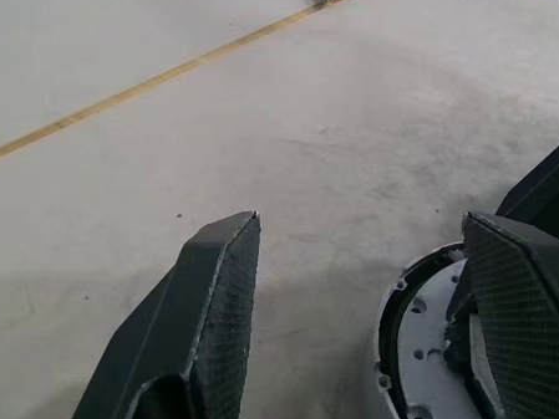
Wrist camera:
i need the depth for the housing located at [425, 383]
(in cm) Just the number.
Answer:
13.6
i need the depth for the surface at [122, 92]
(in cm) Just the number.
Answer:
30.2
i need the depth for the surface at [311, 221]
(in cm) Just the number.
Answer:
22.1
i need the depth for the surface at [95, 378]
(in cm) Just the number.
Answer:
6.5
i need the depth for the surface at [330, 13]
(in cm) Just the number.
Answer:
43.0
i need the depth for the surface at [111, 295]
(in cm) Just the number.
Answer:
18.7
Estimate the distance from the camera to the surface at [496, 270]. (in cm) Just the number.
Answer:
8.7
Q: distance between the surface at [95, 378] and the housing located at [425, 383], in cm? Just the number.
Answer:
9.9
